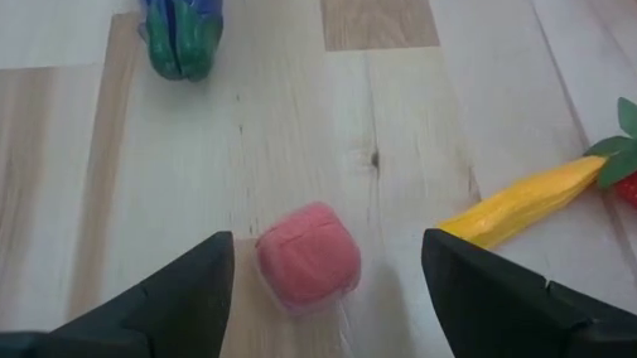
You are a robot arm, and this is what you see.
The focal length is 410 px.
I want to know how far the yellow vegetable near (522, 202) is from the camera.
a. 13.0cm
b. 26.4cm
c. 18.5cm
a
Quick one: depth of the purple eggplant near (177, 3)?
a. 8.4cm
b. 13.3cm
b
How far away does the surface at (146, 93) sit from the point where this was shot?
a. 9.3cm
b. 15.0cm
b
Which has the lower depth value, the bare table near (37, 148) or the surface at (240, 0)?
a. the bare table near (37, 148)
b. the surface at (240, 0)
a
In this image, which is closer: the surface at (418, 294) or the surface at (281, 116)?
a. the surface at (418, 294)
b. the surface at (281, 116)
a
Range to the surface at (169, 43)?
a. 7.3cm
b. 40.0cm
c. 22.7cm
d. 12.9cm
d
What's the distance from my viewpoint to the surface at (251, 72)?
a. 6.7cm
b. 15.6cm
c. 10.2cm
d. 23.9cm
b
